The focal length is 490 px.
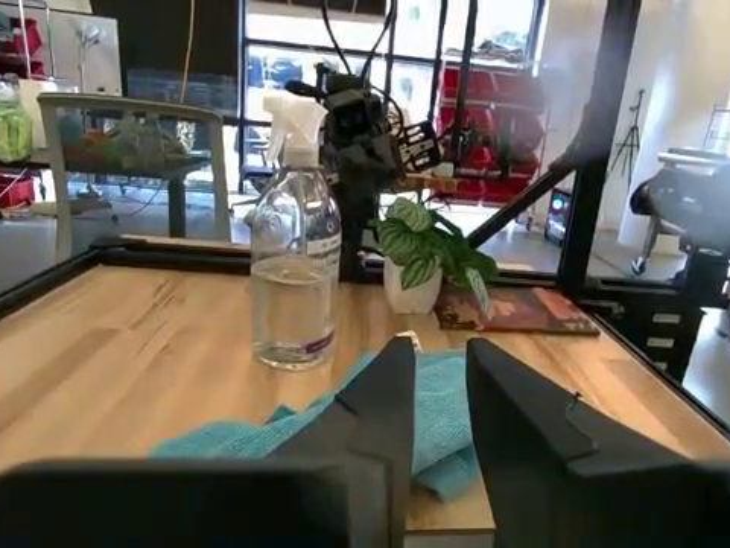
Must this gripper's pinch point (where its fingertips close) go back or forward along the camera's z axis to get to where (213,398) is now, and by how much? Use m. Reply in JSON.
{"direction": "forward", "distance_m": 0.286}

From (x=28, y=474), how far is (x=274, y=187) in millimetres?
397

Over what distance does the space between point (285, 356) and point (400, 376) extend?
37.6cm

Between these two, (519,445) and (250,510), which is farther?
(519,445)

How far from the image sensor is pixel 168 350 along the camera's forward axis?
1.510ft

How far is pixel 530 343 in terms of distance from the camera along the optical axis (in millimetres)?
505

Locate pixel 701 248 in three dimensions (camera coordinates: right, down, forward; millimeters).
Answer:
(551, -41, 763)

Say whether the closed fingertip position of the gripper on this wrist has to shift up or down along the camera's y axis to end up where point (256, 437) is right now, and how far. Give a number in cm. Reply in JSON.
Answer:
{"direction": "down", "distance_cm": 8.9}

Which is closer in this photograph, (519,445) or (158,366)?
(519,445)

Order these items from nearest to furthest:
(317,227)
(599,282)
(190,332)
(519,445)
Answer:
(519,445)
(317,227)
(190,332)
(599,282)

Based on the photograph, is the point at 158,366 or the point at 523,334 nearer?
the point at 158,366

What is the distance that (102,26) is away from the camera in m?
2.85

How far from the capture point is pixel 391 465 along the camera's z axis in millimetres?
61

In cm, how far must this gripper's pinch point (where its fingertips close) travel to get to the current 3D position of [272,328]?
34.7

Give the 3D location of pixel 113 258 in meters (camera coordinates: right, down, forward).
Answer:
(-0.330, -0.021, 0.670)

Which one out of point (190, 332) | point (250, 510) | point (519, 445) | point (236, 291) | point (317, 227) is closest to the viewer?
point (250, 510)

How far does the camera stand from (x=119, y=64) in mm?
2890

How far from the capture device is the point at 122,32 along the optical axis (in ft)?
9.32

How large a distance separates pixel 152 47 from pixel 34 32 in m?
0.64

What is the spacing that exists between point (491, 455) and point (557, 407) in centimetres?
1.9

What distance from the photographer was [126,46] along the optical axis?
2.85 m

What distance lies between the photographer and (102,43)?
2864mm

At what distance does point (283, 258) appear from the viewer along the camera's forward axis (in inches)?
16.49

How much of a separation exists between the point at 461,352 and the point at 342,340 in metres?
0.12

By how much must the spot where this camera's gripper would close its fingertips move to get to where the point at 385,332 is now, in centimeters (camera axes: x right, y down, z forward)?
(0.5, 4.1, 40.9)

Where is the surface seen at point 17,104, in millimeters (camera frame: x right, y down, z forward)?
(-1618, -792, 2408)

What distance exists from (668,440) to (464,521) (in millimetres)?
193
